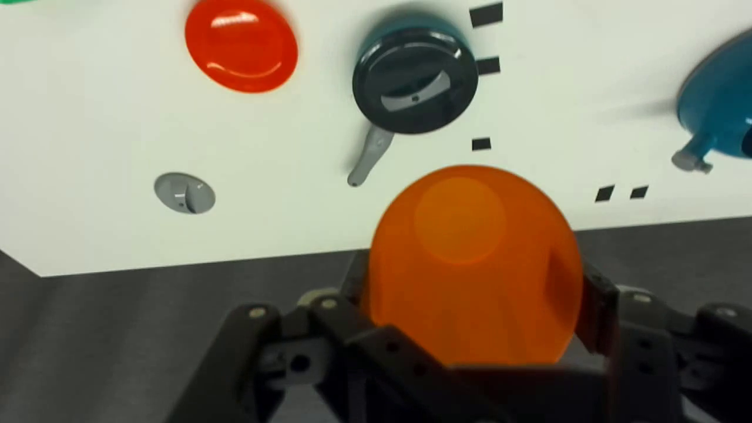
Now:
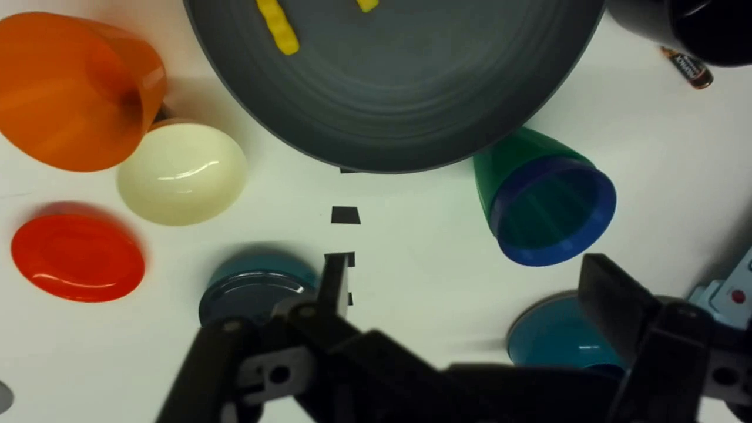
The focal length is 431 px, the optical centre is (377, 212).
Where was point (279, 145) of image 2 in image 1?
out of view
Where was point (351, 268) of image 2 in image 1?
[498, 25]
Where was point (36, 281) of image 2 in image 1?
[208, 72]
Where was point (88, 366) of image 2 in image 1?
[263, 162]
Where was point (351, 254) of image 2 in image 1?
[499, 5]
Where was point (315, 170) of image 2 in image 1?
out of view
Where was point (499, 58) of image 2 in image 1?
out of view
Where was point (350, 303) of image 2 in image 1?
[494, 70]
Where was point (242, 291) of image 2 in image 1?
[392, 56]
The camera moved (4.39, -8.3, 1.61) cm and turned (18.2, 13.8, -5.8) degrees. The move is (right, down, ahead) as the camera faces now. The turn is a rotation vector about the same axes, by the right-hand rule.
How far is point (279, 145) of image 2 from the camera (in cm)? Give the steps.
Match in image 1: out of view, so can't triangulate
Estimated depth ≈ 33.5 cm
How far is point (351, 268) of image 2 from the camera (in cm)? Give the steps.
Match in image 1: (498, 25)
Lens distortion: small
Corrected for the turn = (498, 25) rotated by (-18.2, -13.8, 5.8) degrees = (395, 183)
Disparity in y = 183 - 268 = -85 px
Pixels from centre = 183 - 212 = -29 px
Depth = (focal length · move down - pixels from centre · move ahead) / disparity = (431 · (-8.3) - (-29) · 1.61) / (-85) = (-3577.3 - (-46.69)) / (-85) = -3530.61 / (-85) = 41.5 cm
